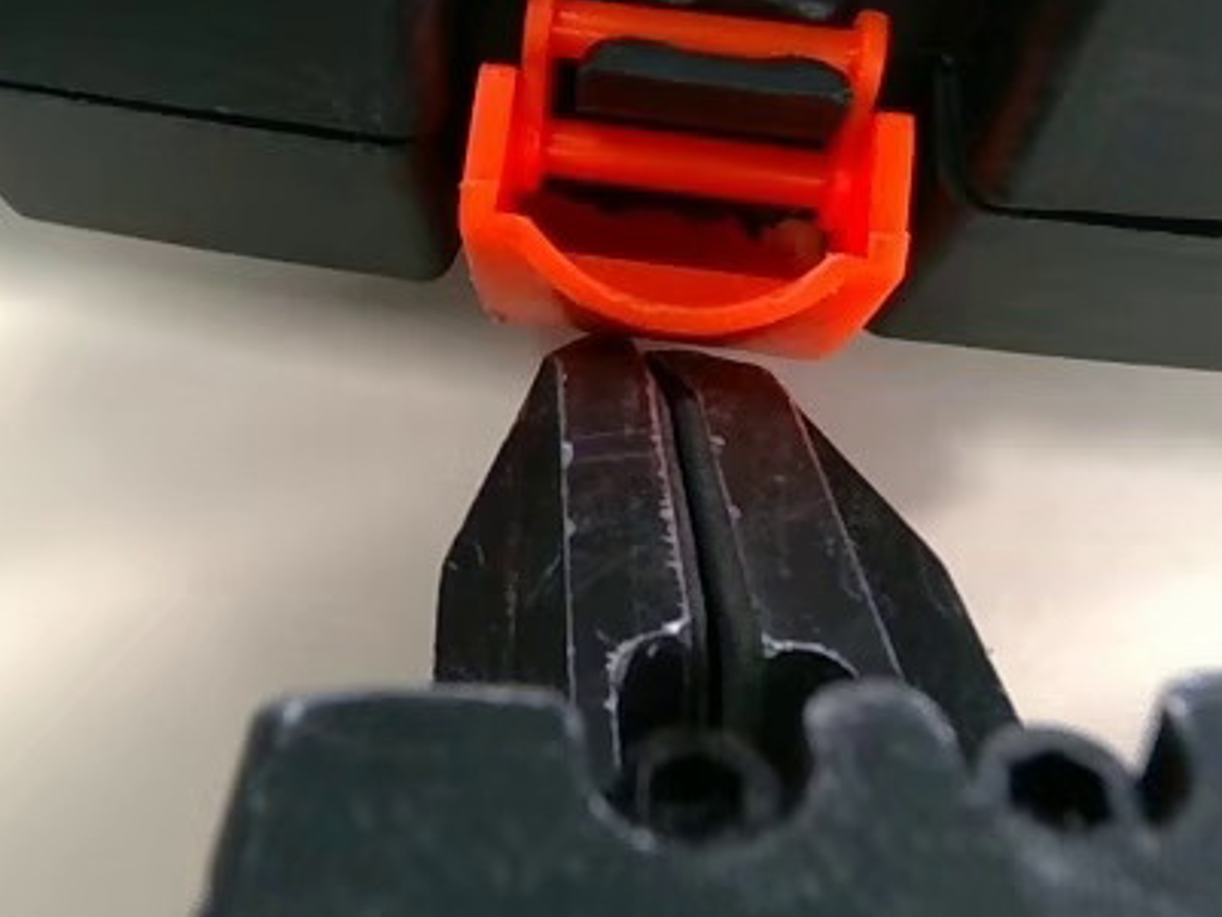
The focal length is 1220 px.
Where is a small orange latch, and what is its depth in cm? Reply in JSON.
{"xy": [598, 226], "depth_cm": 8.3}
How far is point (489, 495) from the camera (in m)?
0.074
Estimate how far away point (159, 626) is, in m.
0.103
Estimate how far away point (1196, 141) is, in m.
0.069
